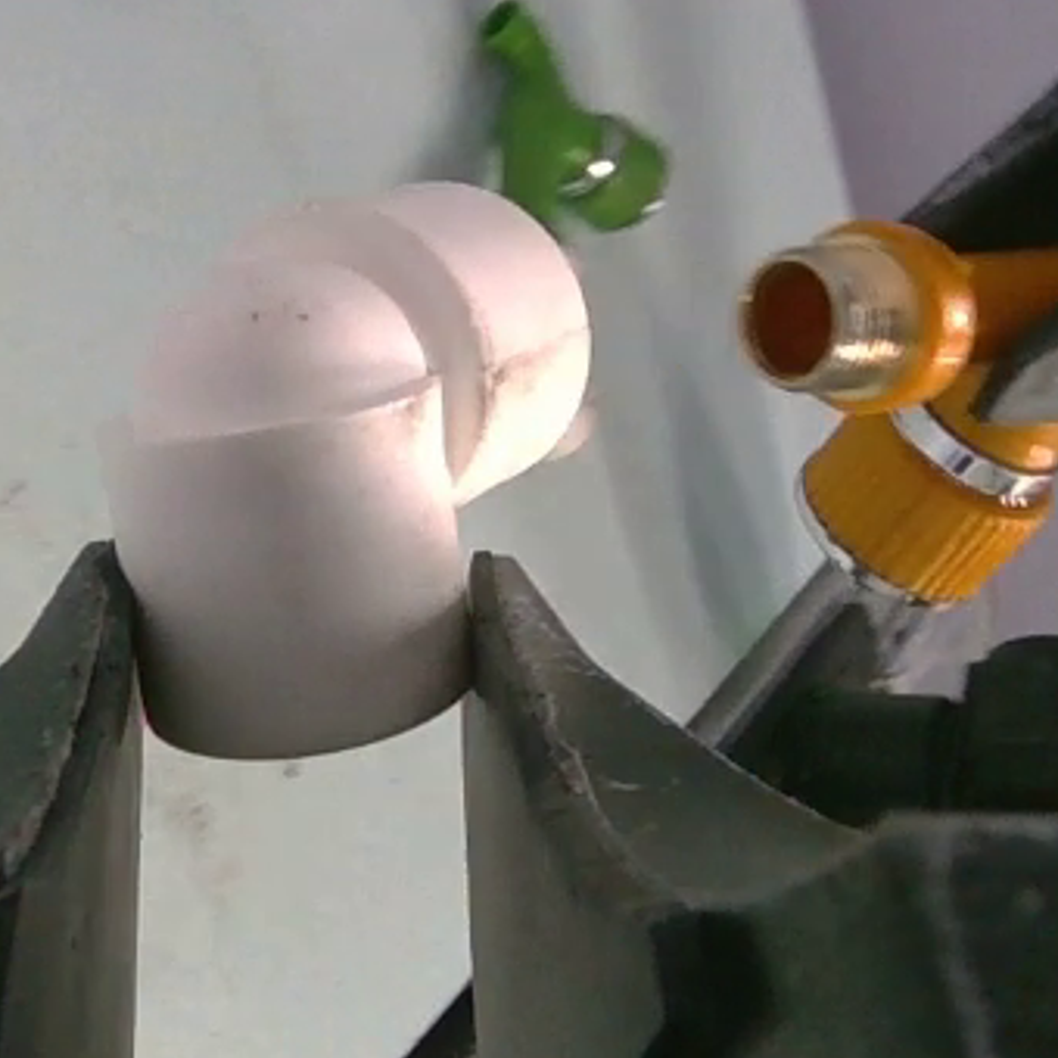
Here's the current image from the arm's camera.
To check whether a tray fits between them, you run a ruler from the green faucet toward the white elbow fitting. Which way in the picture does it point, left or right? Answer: left
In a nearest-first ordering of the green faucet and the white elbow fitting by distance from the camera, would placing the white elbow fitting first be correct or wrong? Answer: correct
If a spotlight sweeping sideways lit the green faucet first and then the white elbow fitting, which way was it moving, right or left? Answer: left
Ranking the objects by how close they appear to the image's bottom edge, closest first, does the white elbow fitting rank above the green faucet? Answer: yes
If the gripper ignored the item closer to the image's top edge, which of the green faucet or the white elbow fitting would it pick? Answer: the white elbow fitting
